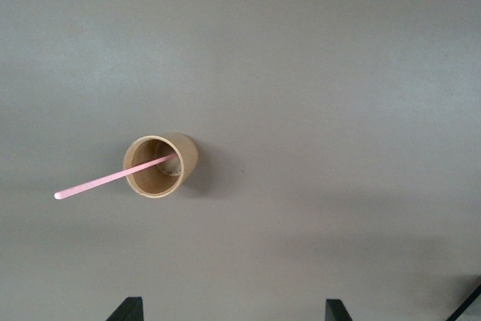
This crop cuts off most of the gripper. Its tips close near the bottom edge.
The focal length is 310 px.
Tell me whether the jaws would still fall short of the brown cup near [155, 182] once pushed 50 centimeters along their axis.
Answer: no
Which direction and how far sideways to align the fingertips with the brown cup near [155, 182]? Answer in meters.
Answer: 0.141 meters left
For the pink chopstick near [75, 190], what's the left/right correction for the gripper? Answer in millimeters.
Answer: 178 millimeters left
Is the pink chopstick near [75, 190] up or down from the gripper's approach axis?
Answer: up
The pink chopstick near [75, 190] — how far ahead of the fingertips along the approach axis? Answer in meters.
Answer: about 0.164 meters
